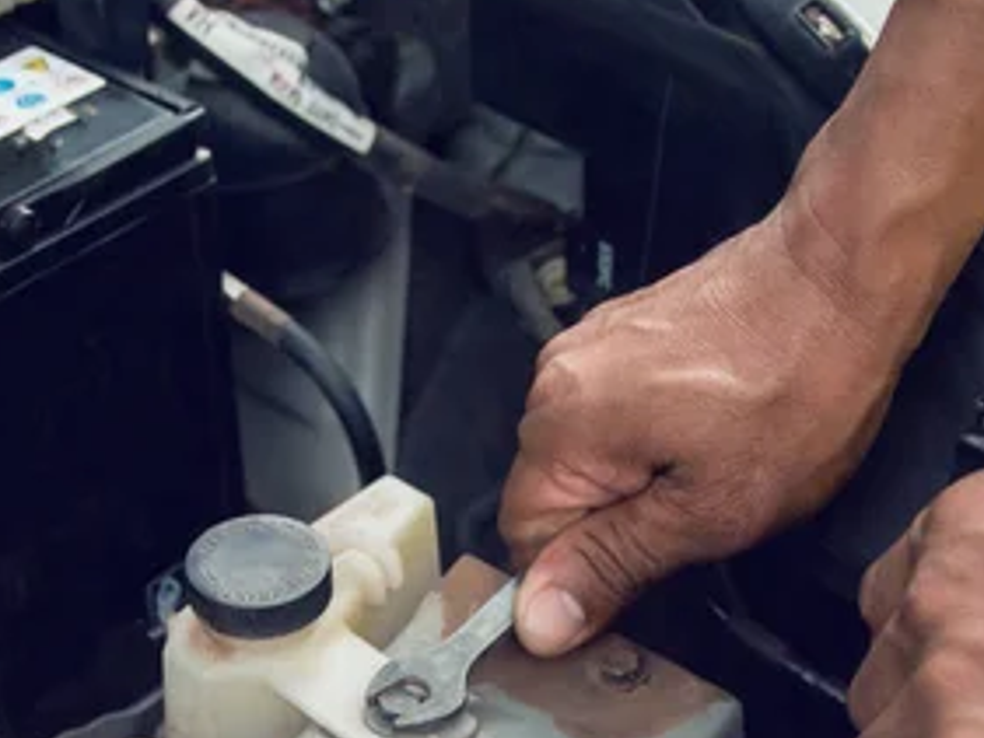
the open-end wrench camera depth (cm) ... 92.7
